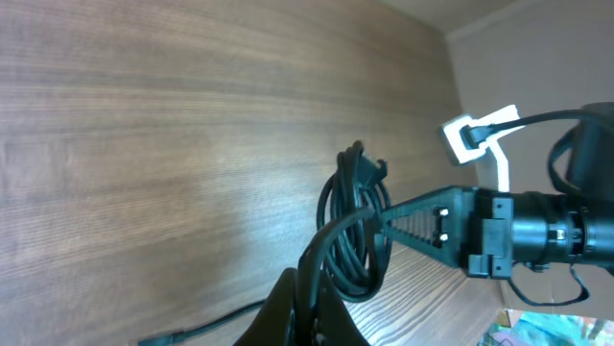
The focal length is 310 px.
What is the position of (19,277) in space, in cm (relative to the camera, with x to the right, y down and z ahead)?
(-21.5, 7.7, 23.0)

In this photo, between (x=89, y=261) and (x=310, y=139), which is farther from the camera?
(x=310, y=139)

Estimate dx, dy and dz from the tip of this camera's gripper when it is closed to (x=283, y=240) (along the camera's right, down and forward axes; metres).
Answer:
(-0.030, 0.051, 0.299)

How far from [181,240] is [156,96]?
0.490 ft

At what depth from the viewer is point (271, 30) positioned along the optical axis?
0.44m

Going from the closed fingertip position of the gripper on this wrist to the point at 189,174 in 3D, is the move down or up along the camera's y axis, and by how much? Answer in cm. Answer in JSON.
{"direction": "up", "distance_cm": 3.3}

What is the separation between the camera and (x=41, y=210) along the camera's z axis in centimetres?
24.4

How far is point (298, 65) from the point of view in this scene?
46.5cm

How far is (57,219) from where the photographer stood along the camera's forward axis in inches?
9.80

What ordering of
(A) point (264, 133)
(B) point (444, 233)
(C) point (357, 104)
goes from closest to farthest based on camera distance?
(B) point (444, 233) → (A) point (264, 133) → (C) point (357, 104)

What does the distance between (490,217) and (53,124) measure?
357 mm

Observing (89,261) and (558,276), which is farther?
(558,276)

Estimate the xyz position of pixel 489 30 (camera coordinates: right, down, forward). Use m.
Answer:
(0.478, -0.376, 0.808)

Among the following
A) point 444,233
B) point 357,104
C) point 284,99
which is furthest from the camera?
point 357,104

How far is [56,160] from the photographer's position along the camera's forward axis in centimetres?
25.5

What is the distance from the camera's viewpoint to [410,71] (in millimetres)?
696

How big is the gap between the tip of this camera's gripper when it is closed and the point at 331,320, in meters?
0.03

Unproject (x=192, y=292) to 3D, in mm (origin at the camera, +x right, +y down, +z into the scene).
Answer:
(-115, 119, 309)

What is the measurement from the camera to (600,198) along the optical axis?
0.23 meters

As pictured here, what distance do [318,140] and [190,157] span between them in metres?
0.20

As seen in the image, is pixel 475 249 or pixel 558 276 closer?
pixel 475 249

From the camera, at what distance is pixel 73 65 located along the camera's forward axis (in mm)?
274

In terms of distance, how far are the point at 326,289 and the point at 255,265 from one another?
0.30 metres

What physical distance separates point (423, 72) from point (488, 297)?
58.9 centimetres

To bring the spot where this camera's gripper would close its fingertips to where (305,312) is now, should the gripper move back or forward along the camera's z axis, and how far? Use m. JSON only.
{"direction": "back", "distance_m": 0.023}

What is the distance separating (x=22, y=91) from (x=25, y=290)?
15.5 cm

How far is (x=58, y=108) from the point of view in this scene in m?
0.26
